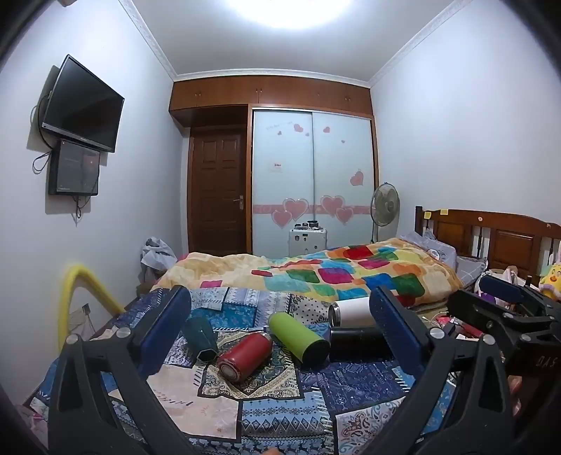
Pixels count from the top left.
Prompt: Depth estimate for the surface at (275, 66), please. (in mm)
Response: About 2097 mm from the camera.

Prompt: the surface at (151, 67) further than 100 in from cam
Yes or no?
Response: no

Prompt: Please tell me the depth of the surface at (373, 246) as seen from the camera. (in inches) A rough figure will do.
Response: I'd estimate 53 in.

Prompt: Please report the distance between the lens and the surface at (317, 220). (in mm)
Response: Its depth is about 2428 mm.

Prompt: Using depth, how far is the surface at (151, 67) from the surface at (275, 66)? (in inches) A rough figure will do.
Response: Around 57 in, point to point.

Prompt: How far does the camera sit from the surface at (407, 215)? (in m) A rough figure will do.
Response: Somewhere near 1.88 m.

